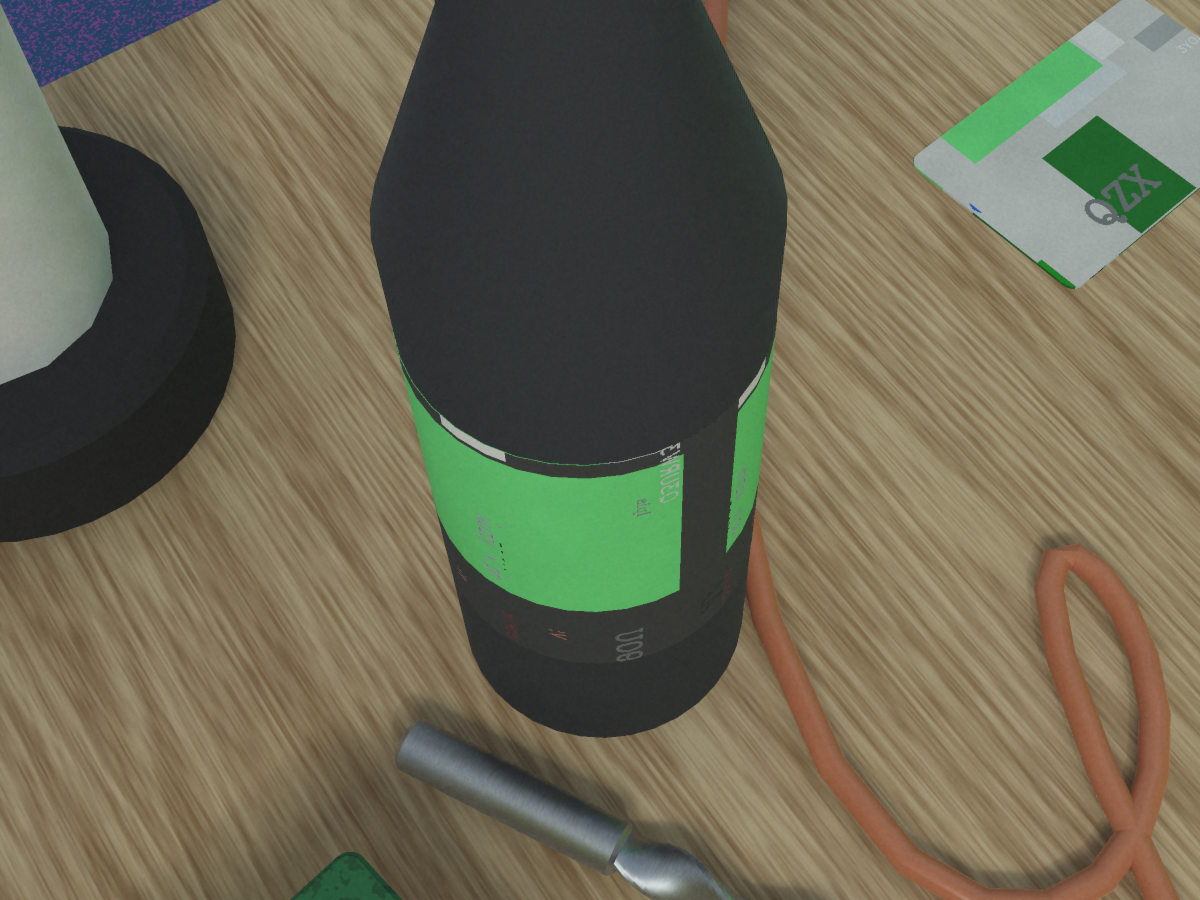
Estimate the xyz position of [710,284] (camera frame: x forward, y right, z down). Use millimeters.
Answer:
(219, 15, -22)

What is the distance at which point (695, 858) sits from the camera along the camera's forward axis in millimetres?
319

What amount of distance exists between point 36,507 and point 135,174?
3.12 inches

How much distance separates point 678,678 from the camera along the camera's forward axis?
0.324m

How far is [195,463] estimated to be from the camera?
0.377 metres

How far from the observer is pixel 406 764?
331mm

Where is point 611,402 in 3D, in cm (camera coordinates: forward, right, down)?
(22.7, 0.2, -0.7)

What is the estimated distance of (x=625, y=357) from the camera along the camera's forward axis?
22.0 cm

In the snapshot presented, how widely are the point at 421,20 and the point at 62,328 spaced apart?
14.7 cm

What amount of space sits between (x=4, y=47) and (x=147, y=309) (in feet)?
0.231

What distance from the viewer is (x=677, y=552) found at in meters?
0.275

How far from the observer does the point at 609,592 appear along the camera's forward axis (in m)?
0.280

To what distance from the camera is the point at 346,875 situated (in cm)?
28.8

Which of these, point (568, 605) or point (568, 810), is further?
point (568, 810)

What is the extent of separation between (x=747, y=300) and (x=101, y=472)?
18.2 centimetres

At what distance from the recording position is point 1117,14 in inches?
17.19

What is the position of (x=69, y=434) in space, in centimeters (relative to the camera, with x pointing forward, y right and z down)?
(34.2, -11.0, -0.3)

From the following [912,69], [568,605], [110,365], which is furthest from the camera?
[912,69]

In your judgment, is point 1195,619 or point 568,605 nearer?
point 568,605

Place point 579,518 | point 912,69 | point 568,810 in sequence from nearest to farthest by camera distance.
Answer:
point 579,518 < point 568,810 < point 912,69

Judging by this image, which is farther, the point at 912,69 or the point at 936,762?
the point at 912,69

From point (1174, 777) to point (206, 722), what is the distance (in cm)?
19.9

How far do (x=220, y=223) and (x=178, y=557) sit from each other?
93mm
